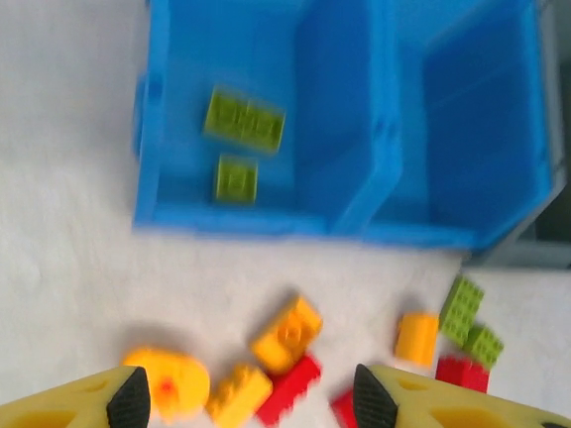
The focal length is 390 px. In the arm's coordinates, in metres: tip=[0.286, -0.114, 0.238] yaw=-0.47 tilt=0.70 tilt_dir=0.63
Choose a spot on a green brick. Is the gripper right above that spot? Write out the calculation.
Green brick: pixel (237, 175)
Where the gripper would land: (146, 329)
Error right in the picture ≈ 0.063 m
Error up in the picture ≈ 0.118 m
Picture right, in the arm's axes = (cos(yaw), sin(yaw)) = (cos(-0.47), sin(-0.47)) = (0.892, -0.453)
Picture up, in the arm's axes = (-sin(yaw), cos(yaw)) = (0.453, 0.892)
Move = error right × picture right + error up × picture up = 0.063 × (0.892, -0.453) + 0.118 × (0.453, 0.892) = (0.110, 0.077) m
Goal = tip + move = (0.286, -0.114) + (0.110, 0.077) = (0.396, -0.037) m
Distance to move = √(0.110² + 0.077²) = 0.134 m
Lined up (within 0.02 m)? 0.134 ≥ 0.02, so no
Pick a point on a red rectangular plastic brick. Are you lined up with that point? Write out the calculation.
Red rectangular plastic brick: pixel (289, 385)
Where the gripper would land: (146, 329)
Error right in the picture ≈ 0.104 m
Error up in the picture ≈ -0.044 m
Picture right, in the arm's axes = (cos(yaw), sin(yaw)) = (cos(-0.47), sin(-0.47)) = (0.892, -0.453)
Picture up, in the arm's axes = (-sin(yaw), cos(yaw)) = (0.453, 0.892)
Move = error right × picture right + error up × picture up = 0.104 × (0.892, -0.453) + (-0.044) × (0.453, 0.892) = (0.073, -0.086) m
Goal = tip + move = (0.286, -0.114) + (0.073, -0.086) = (0.359, -0.200) m
Distance to move = √(0.073² + (-0.086)²) = 0.113 m
Lined up (within 0.02 m)? 0.113 ≥ 0.02, so no
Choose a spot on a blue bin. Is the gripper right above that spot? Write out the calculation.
Blue bin: pixel (314, 58)
Where the gripper would land: (146, 329)
Error right in the picture ≈ 0.127 m
Error up in the picture ≈ 0.223 m
Picture right, in the arm's axes = (cos(yaw), sin(yaw)) = (cos(-0.47), sin(-0.47)) = (0.892, -0.453)
Picture up, in the arm's axes = (-sin(yaw), cos(yaw)) = (0.453, 0.892)
Move = error right × picture right + error up × picture up = 0.127 × (0.892, -0.453) + 0.223 × (0.453, 0.892) = (0.214, 0.141) m
Goal = tip + move = (0.286, -0.114) + (0.214, 0.141) = (0.500, 0.027) m
Distance to move = √(0.214² + 0.141²) = 0.256 m
Lined up (within 0.02 m)? 0.256 ≥ 0.02, so no
